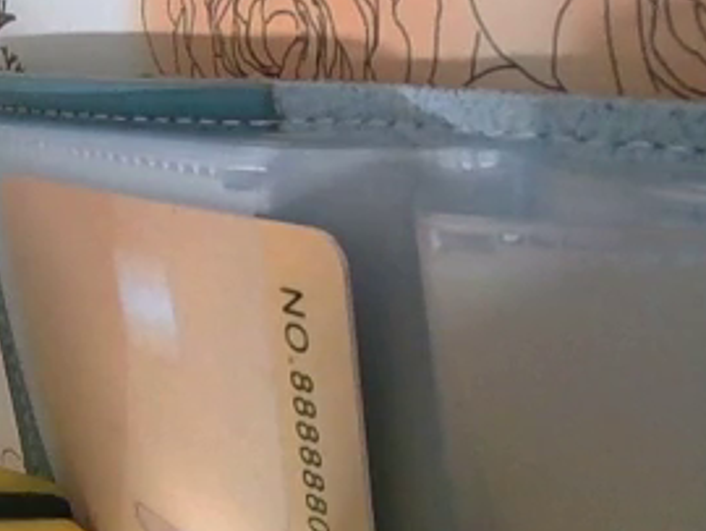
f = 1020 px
How far does the camera sit from the spot at (152, 289) (millimetres)?

98mm

In this picture, how far from the camera is the spot at (380, 341) (millimetres)?

82mm

what depth is the spot at (550, 357) at
[millimetres]

73mm

Depth comparison between the spot at (641, 464) and the spot at (92, 129): which is farther?

The spot at (92, 129)

Judging from the image, how far is the spot at (380, 341) from the spot at (665, 479) (millimetres)?

25mm

